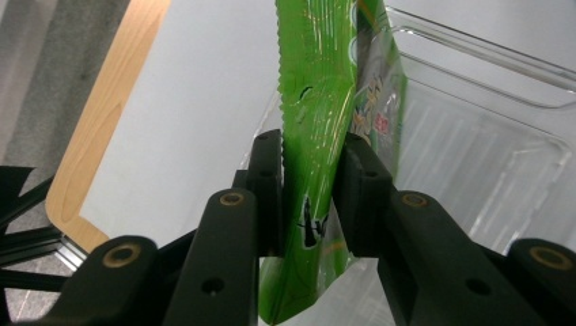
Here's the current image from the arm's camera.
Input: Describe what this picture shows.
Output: A black robot gripper is holding a shiny green packet over a clear plastic container on a white table with a wooden edge.
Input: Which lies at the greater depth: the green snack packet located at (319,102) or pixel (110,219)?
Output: pixel (110,219)
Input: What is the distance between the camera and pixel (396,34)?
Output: approximately 19.9 cm
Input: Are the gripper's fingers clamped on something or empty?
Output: They are clamped on something.
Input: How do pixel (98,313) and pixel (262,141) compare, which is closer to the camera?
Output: pixel (98,313)
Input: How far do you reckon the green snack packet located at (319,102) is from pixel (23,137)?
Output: approximately 150.8 cm
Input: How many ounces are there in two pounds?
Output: There are 32 ounces in two pounds.
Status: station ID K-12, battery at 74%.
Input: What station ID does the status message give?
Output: The station ID is K-12.
